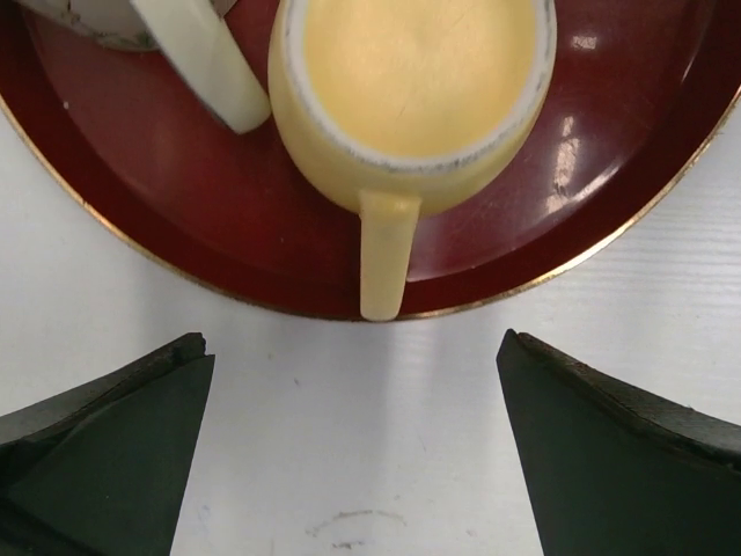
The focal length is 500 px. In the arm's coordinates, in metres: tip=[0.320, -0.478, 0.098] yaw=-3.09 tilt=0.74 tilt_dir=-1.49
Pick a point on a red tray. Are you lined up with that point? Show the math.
Red tray: at (197, 190)
Where the gripper would land, going straight down: (364, 323)
Error right in the picture ~ -0.071 m
Error up in the picture ~ 0.048 m
Picture right, in the arm's axes = (cos(yaw), sin(yaw)) = (cos(-3.09), sin(-3.09)) = (-0.999, -0.052)
Picture up, in the arm's axes = (-sin(yaw), cos(yaw)) = (0.052, -0.999)
Move = error right * picture right + error up * picture up = -0.071 * (-0.999, -0.052) + 0.048 * (0.052, -0.999) = (0.073, -0.044) m
New position = tip + move = (0.320, -0.478) + (0.073, -0.044) = (0.393, -0.522) m
Distance to move = sqrt(0.073**2 + (-0.044)**2) = 0.085 m
Lined up (within 0.02 m)? 0.085 >= 0.02, so no
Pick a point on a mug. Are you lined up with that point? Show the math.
Mug: at (408, 80)
Where the gripper would land, going straight down: (364, 323)
Error right in the picture ~ 0.010 m
Error up in the picture ~ 0.066 m
Picture right, in the arm's axes = (cos(yaw), sin(yaw)) = (cos(-3.09), sin(-3.09)) = (-0.999, -0.052)
Picture up, in the arm's axes = (-sin(yaw), cos(yaw)) = (0.052, -0.999)
Move = error right * picture right + error up * picture up = 0.010 * (-0.999, -0.052) + 0.066 * (0.052, -0.999) = (-0.007, -0.066) m
New position = tip + move = (0.320, -0.478) + (-0.007, -0.066) = (0.313, -0.544) m
Distance to move = sqrt((-0.007)**2 + (-0.066)**2) = 0.066 m
Lined up (within 0.02 m)? 0.066 >= 0.02, so no
